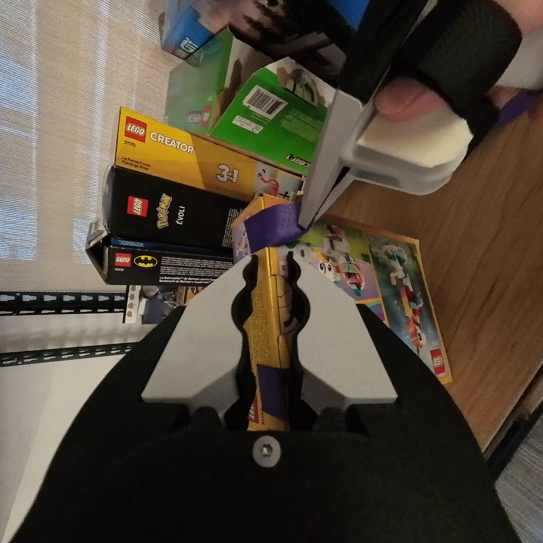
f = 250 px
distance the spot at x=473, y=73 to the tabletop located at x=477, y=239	0.183 metres
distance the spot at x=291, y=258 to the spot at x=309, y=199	0.035 metres
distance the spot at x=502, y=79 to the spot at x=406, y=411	0.136 metres
